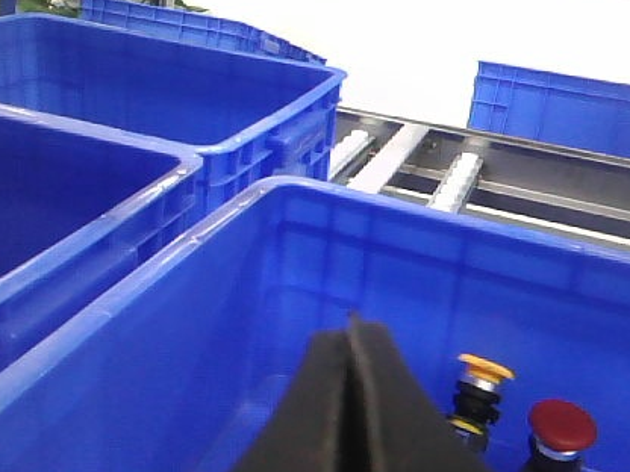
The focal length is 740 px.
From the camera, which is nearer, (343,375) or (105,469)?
(343,375)

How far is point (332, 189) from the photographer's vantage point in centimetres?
49.9

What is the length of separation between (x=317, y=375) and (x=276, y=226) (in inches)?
16.22

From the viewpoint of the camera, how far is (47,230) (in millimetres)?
591

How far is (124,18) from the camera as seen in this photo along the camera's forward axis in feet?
5.775

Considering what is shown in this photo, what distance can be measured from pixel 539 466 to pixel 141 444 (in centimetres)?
22.4

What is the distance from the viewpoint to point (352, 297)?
51.9 cm

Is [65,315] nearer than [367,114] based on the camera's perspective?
Yes

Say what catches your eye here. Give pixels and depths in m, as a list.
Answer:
- roller conveyor (582, 189): 1.213 m
- box (84, 431): 0.343 m

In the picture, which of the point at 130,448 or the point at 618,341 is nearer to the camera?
the point at 130,448

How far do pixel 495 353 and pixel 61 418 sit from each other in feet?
0.928

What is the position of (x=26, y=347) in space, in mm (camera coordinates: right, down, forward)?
(-140, 53, 374)

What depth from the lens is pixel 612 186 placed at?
3.947ft

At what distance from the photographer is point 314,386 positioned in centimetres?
9.5

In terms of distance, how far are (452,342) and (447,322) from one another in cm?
1.5

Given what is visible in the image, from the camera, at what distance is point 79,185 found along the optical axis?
56.2 cm

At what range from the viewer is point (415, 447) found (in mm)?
81

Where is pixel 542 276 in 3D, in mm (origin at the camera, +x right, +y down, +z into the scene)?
(143, 25, 464)
